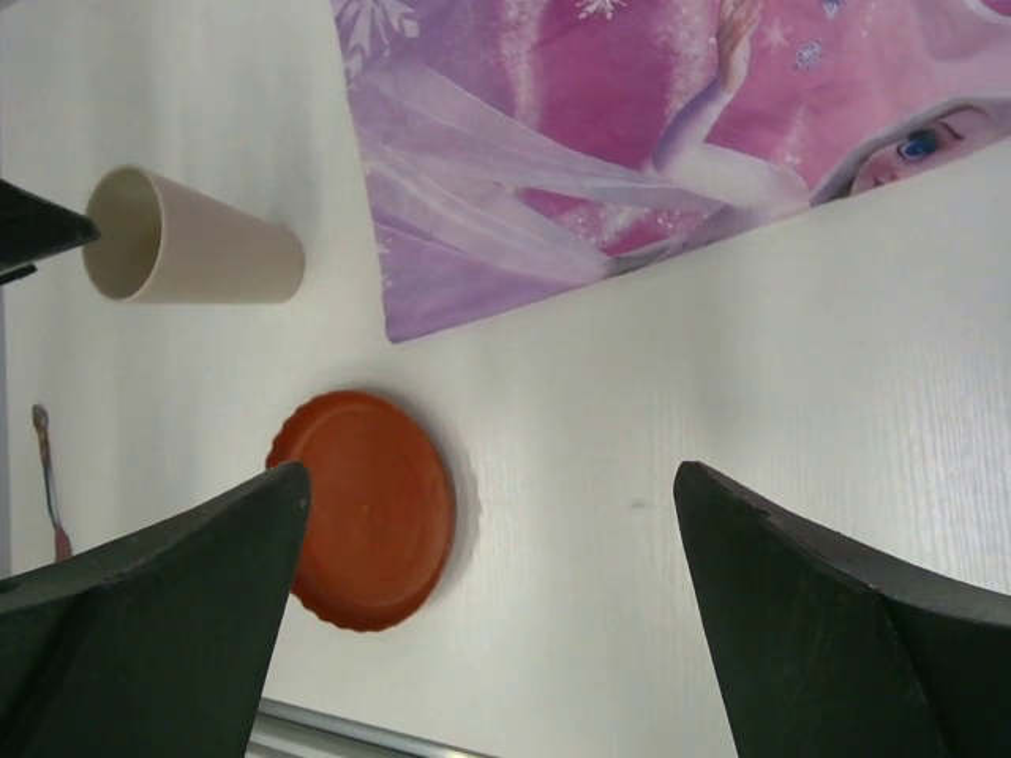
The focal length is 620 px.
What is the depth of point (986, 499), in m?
0.290
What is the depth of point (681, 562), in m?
0.352
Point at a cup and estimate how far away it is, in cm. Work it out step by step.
Pixel: (191, 237)
Edges: (188, 303), (200, 193)
Size in pixels = √((200 − 188)² + (303 − 193)²) = 111 px
Actual size ≈ 7.3 cm
Depth = focal length × actual size / size in pixels = 620 × 7.3 / 111 = 40.8 cm
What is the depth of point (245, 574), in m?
0.111
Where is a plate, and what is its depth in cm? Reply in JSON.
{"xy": [367, 509], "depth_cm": 44.9}
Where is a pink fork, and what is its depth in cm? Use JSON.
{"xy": [48, 482], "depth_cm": 65.2}
